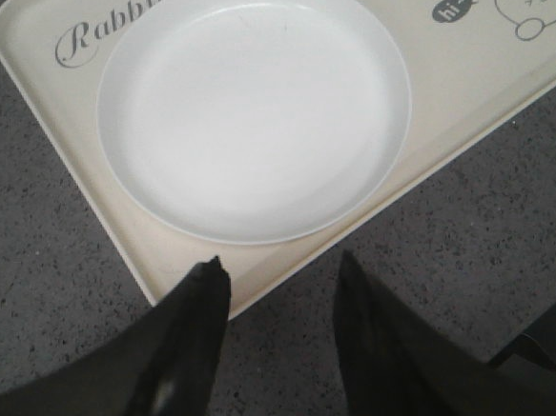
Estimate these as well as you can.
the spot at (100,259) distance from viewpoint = 270mm
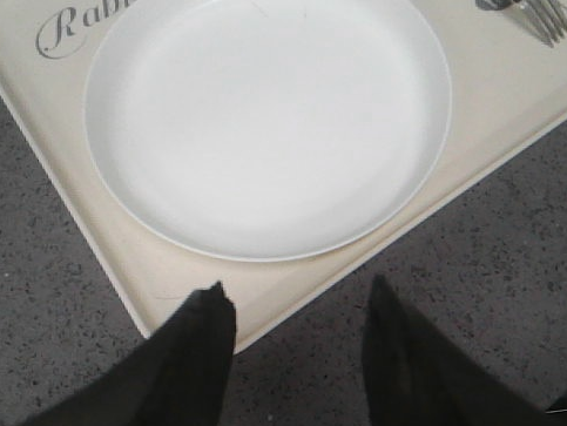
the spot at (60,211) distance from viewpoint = 293mm
